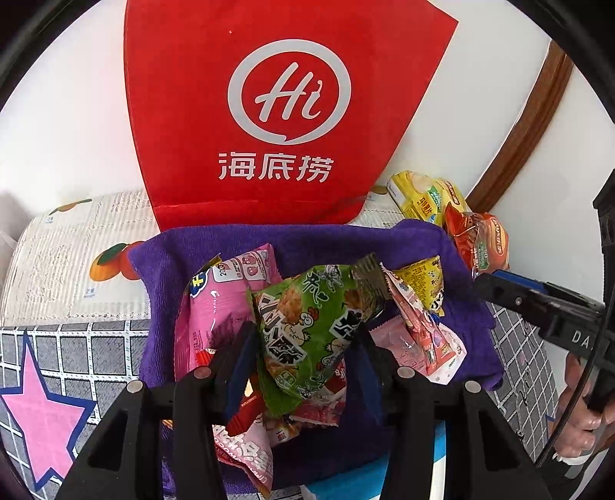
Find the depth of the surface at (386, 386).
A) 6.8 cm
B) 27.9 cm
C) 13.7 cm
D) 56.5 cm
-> A) 6.8 cm
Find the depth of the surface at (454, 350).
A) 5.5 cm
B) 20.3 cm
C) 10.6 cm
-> B) 20.3 cm
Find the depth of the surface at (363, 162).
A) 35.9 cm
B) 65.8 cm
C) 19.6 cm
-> C) 19.6 cm
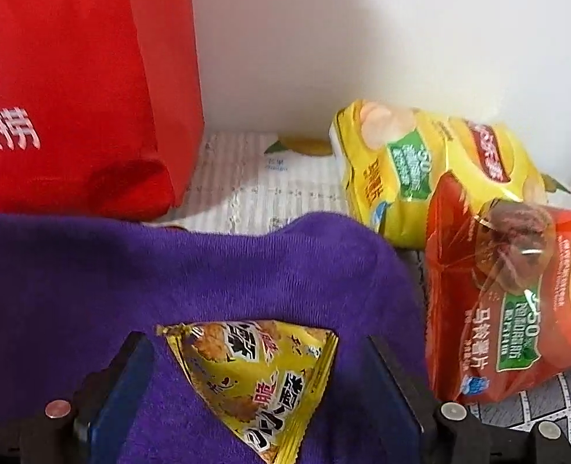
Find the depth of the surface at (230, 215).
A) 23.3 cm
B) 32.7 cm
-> A) 23.3 cm
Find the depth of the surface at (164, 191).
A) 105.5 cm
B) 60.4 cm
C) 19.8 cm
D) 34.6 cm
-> C) 19.8 cm
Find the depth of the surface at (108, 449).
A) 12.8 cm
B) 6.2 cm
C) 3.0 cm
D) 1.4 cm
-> B) 6.2 cm
